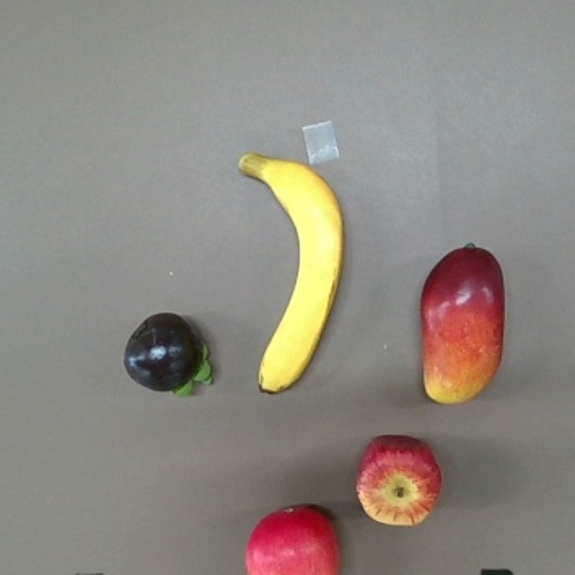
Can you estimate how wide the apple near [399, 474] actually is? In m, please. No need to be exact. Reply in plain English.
The span of the apple near [399, 474] from edge to edge is 0.06 meters.
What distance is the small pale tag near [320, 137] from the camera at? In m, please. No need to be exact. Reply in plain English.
The small pale tag near [320, 137] appears at a camera distance of 0.50 meters.
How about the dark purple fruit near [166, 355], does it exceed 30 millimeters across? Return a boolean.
true
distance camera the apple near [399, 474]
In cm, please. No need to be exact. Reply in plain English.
The z-distance from the camera to the apple near [399, 474] is 47 centimeters.
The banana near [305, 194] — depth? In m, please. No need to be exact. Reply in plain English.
From where the picture was taken, the banana near [305, 194] is about 0.48 meters away.
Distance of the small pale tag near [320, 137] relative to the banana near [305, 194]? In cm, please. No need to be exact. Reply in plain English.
The segment joining the banana near [305, 194] and the small pale tag near [320, 137] has a length of 6 centimeters.
